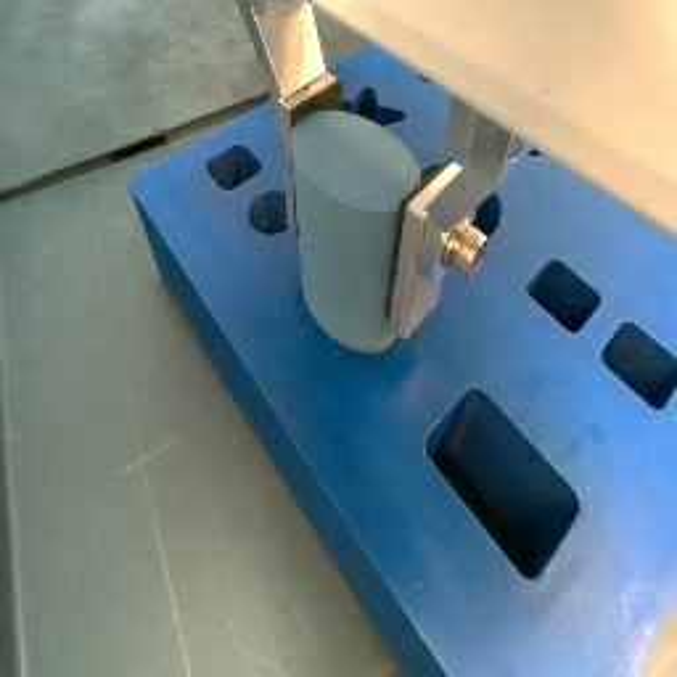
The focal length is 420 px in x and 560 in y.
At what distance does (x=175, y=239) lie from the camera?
0.180m

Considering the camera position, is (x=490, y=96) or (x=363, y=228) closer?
(x=490, y=96)

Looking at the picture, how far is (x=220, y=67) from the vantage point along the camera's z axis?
0.987 feet

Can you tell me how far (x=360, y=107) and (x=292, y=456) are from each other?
16.5 cm

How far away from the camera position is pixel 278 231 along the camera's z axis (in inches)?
8.25

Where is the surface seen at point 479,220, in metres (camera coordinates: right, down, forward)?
(0.076, -0.046, 0.211)

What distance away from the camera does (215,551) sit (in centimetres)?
16.8

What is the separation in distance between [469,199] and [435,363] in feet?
0.191

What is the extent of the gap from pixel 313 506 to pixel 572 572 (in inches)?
3.28

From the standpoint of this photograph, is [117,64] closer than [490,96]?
No

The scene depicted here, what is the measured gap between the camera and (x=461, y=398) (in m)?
0.146

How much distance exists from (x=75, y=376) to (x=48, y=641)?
9.1 centimetres

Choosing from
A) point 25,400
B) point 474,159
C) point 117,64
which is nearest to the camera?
point 474,159

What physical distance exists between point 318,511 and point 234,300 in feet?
0.227

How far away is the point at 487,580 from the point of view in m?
0.117

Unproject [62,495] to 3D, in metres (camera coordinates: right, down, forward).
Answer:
(-0.117, 0.050, 0.178)

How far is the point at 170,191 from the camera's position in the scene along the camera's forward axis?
195 millimetres

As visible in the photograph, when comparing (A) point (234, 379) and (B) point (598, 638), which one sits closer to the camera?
(B) point (598, 638)

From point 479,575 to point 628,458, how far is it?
2.38 inches

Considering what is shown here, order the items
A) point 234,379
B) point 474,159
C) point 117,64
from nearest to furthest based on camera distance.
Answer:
point 474,159
point 234,379
point 117,64

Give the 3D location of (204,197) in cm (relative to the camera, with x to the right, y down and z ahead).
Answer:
(-5.9, -5.1, 19.3)

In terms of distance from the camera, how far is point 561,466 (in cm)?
13.2

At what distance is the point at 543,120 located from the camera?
0.066 meters
